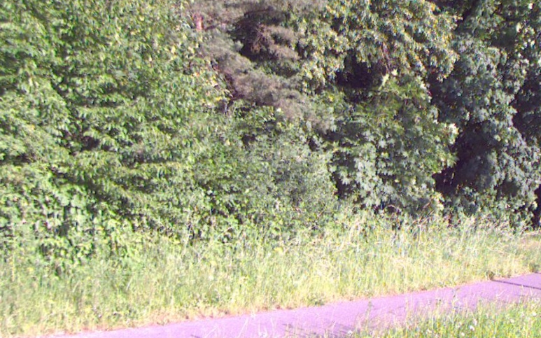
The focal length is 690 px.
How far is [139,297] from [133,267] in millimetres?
453

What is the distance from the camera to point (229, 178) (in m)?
10.9

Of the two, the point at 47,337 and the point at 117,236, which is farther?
the point at 117,236

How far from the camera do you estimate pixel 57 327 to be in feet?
23.3

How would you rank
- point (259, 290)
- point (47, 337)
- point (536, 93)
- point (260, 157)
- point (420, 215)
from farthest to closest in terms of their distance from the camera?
point (536, 93) > point (420, 215) > point (260, 157) > point (259, 290) > point (47, 337)

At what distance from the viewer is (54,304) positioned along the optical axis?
25.3 feet

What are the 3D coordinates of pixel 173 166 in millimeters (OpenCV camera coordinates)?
(-1207, -23, 8799)

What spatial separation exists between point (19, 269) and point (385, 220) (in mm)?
7592

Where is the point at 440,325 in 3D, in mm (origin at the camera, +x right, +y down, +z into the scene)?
(1537, 1363, 6121)

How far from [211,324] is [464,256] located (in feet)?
23.1

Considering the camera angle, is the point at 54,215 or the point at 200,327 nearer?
the point at 200,327

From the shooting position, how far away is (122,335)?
6.93 m

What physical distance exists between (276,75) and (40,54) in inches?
307

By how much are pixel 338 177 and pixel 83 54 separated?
7.82 m

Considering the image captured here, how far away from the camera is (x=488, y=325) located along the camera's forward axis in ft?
19.2

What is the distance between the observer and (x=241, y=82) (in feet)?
45.0

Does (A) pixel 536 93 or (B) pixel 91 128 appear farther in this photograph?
(A) pixel 536 93

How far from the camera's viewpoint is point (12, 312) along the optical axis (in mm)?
7387

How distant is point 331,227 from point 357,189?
115 inches

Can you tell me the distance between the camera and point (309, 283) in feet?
31.4

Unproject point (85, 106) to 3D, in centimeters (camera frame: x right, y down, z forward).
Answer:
(-250, -81, 969)

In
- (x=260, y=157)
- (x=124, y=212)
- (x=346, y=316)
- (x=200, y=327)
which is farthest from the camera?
(x=260, y=157)

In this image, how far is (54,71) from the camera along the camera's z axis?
10.6 meters
